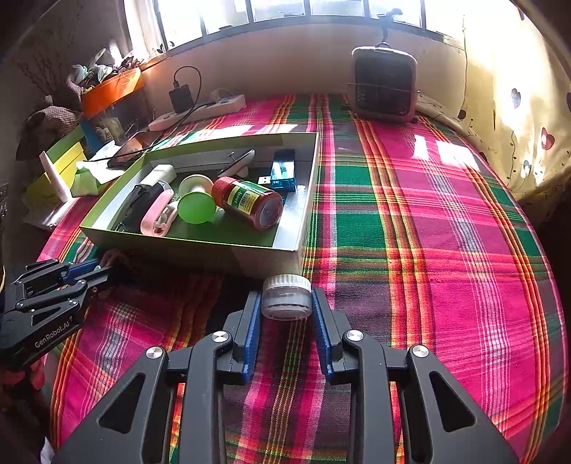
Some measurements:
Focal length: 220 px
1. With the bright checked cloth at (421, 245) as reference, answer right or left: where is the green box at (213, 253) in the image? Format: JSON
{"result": "left"}
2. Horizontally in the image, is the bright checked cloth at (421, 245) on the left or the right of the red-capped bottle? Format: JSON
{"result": "right"}
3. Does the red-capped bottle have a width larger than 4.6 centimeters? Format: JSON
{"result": false}
